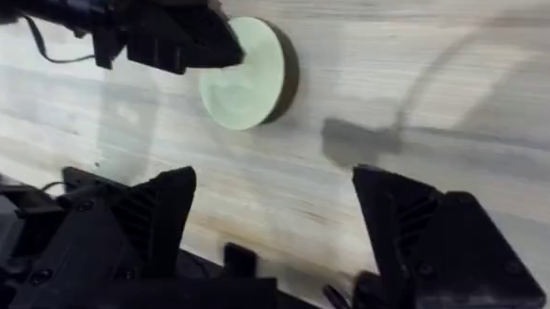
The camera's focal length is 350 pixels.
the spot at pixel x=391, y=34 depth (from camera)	29.4 cm.
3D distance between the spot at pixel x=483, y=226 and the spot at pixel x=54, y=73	60.1 cm.
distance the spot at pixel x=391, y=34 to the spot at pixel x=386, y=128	8.2 cm.
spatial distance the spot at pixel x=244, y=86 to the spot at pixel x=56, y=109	37.9 cm.
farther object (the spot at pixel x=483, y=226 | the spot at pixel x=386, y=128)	The spot at pixel x=386, y=128.
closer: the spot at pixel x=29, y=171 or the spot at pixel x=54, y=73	The spot at pixel x=54, y=73.
